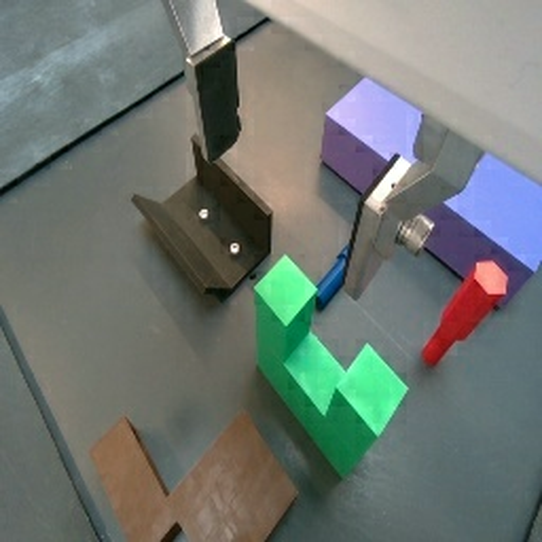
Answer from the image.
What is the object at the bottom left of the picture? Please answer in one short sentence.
It is a flat brown block with a notch in it.
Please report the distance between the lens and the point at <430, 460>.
Roughly 0.266m from the viewpoint.
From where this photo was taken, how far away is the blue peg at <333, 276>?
0.319m, roughly.
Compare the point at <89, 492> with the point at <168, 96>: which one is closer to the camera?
Looks like the point at <89, 492>.
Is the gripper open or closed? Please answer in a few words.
The gripper is open.
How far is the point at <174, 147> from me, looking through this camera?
About 0.425m.
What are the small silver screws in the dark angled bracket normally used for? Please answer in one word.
Fastening
